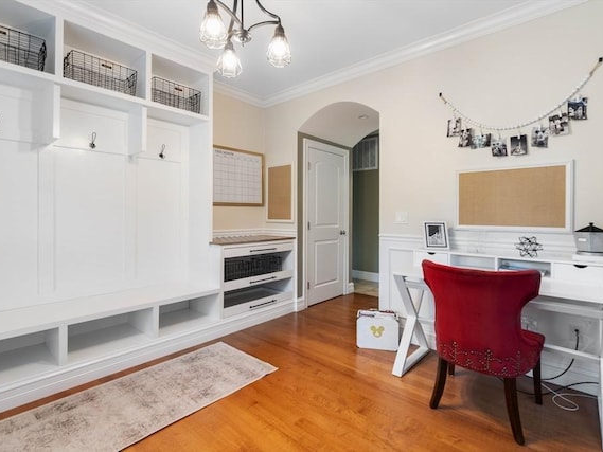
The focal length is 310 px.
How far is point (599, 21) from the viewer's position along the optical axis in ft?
6.64

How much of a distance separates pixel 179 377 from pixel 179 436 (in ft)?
2.09

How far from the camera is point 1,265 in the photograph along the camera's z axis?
2.29 m

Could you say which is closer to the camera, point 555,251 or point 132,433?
point 132,433

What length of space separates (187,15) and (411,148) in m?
2.16

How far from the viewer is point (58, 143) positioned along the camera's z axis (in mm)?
2537

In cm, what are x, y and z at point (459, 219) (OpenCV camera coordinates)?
(131, -5, 258)

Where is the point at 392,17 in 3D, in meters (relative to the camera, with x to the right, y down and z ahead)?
(0.72, -1.63, 2.44)

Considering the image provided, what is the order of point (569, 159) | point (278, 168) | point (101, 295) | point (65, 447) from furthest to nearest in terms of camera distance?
point (278, 168)
point (101, 295)
point (569, 159)
point (65, 447)

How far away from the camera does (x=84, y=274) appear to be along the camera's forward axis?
268cm

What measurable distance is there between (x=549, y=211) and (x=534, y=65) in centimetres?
108

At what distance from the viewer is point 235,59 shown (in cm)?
175

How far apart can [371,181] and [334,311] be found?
2.64m

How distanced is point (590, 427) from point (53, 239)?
3.77 m

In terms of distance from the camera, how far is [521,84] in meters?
2.32

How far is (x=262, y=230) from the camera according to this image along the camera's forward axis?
4.18 m

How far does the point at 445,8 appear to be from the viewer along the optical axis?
7.63 ft

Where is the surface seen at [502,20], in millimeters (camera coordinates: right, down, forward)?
(1539, -1570, 2365)

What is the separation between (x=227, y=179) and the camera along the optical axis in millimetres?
3734

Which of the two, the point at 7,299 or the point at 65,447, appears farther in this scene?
the point at 7,299

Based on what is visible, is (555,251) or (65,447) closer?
(65,447)

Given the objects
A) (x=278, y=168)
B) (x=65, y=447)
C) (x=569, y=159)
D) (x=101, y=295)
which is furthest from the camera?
(x=278, y=168)

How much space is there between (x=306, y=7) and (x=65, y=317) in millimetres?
2772
